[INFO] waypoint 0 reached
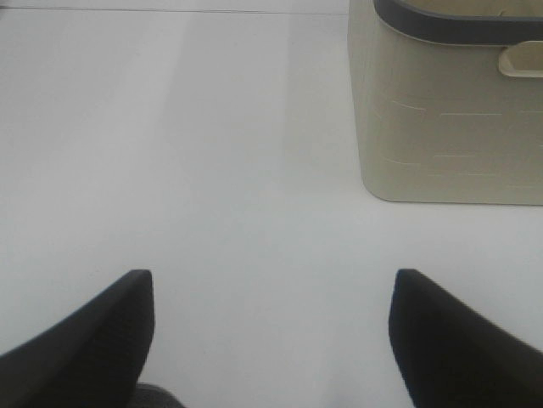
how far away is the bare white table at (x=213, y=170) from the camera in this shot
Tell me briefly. Estimated at 48.0 cm.
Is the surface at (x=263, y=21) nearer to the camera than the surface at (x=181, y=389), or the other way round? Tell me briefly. Should be the surface at (x=181, y=389).
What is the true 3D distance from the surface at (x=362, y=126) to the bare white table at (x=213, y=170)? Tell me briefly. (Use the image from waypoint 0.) ~17.1 cm
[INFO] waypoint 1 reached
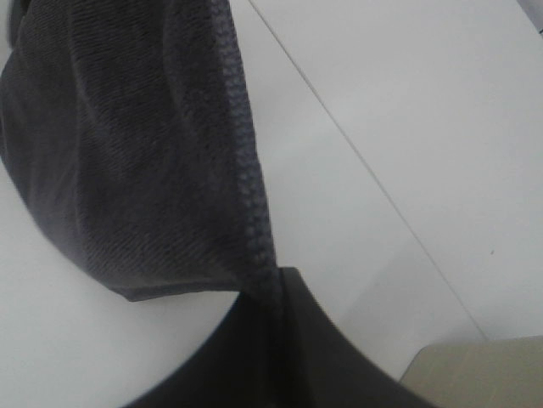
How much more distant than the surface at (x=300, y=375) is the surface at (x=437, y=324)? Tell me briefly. Just about 39.6 cm.
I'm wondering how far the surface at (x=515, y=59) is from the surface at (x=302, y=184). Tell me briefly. Best guess: 47.9 cm.
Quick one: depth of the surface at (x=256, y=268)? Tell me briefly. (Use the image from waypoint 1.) Around 10.3 cm.
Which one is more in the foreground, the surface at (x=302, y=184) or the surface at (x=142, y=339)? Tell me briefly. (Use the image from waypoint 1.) the surface at (x=142, y=339)
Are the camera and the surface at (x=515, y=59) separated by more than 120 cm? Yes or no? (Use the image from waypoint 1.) no
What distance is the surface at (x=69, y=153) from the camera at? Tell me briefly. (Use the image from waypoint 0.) 49.7 cm, roughly.
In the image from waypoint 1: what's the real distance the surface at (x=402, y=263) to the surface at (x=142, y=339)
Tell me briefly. About 28.2 cm.
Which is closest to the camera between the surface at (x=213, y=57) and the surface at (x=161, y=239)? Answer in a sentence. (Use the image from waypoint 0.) The surface at (x=161, y=239) is in front.
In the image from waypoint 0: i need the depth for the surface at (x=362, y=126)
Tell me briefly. 43.8 cm or so.
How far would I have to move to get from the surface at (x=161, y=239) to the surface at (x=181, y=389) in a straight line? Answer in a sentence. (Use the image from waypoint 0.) My estimate is 14.3 cm.
